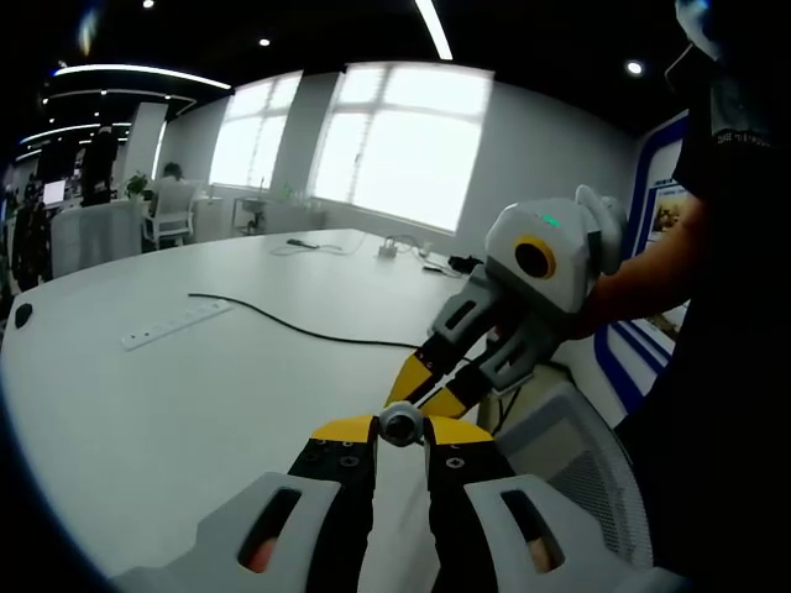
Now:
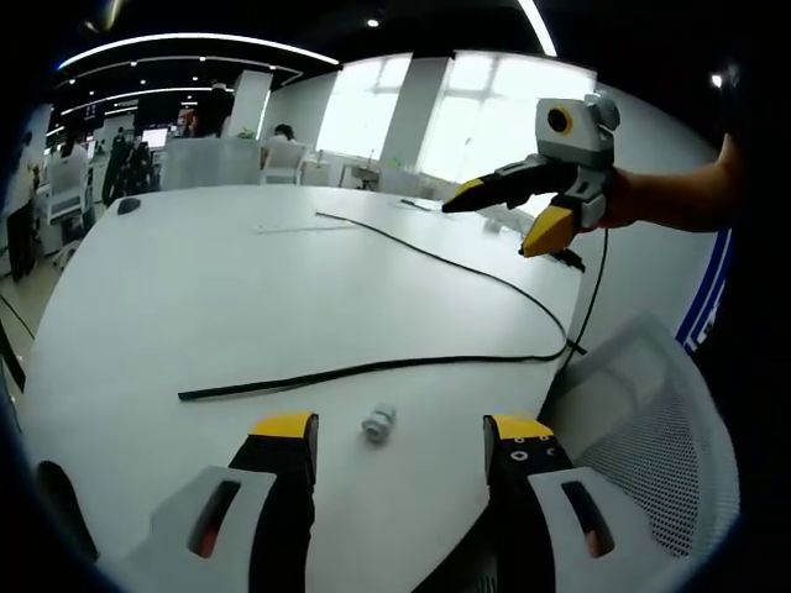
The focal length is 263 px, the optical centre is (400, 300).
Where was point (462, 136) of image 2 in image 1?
[352, 153]
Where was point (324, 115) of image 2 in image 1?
[216, 145]
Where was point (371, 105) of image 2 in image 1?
[261, 130]
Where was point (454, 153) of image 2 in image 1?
[344, 172]
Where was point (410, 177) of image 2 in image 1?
[301, 203]
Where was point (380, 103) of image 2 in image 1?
[269, 127]
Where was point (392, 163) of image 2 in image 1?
[282, 191]
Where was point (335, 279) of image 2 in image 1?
[211, 412]
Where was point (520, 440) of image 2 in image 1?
on the gripper
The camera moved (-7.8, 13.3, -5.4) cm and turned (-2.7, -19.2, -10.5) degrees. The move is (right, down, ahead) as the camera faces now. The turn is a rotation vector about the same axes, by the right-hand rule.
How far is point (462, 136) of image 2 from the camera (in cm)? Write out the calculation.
In image 1: (352, 153)
Lens distortion: too large to triangulate
Estimated depth ≈ 248.4 cm
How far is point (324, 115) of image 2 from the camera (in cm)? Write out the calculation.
In image 1: (216, 145)
Lens distortion: too large to triangulate
Estimated depth ≈ 389.5 cm
